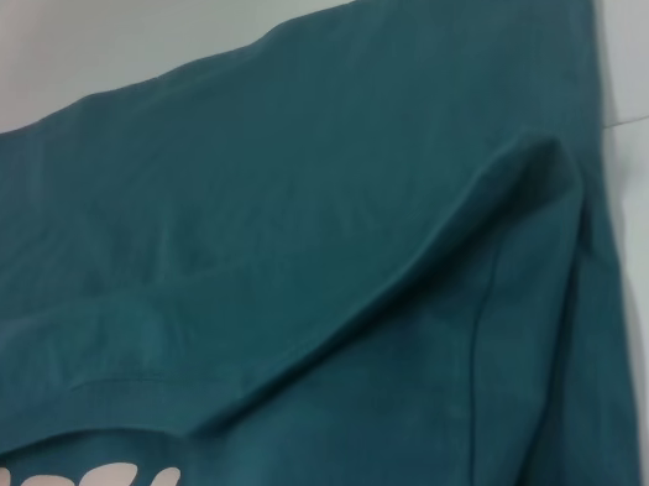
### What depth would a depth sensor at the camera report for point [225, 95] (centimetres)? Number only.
52

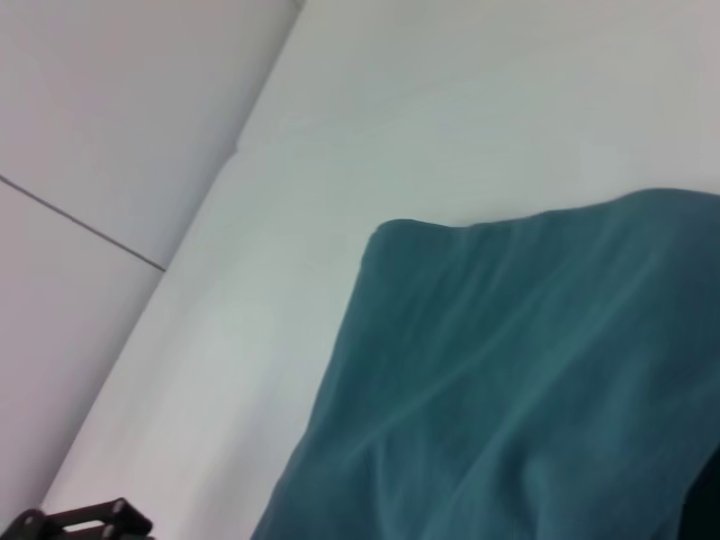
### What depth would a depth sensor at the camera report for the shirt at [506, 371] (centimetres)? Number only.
31

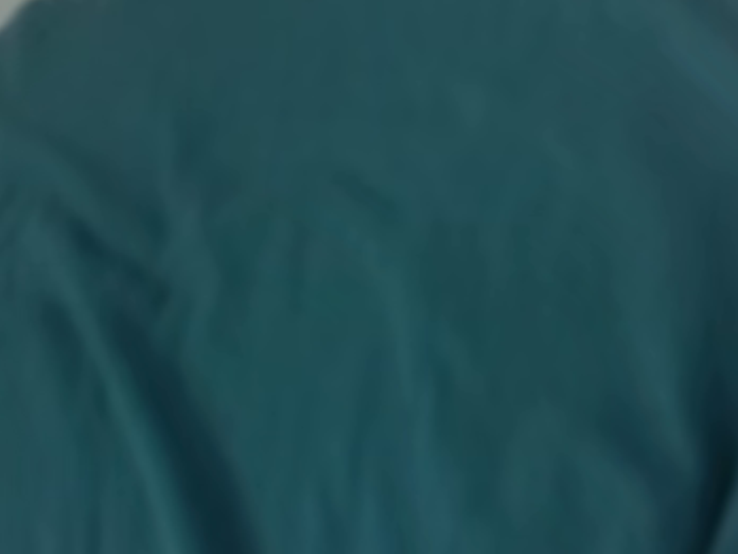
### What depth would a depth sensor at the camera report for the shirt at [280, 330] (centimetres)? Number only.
40

